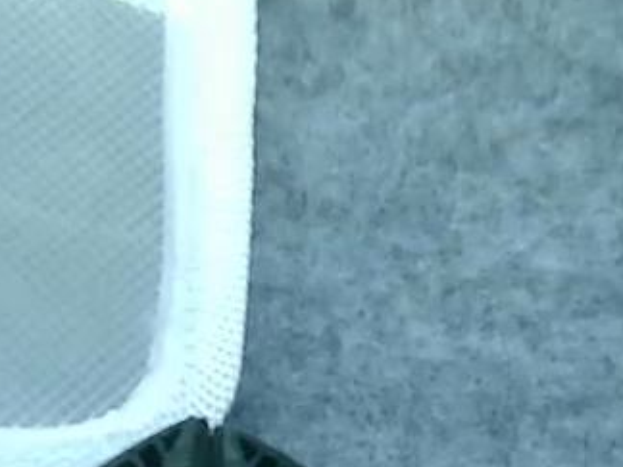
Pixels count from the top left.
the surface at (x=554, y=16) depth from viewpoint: 15.0 cm
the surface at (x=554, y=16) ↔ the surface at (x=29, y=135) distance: 8.9 cm
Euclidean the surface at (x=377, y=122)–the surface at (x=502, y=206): 2.5 cm
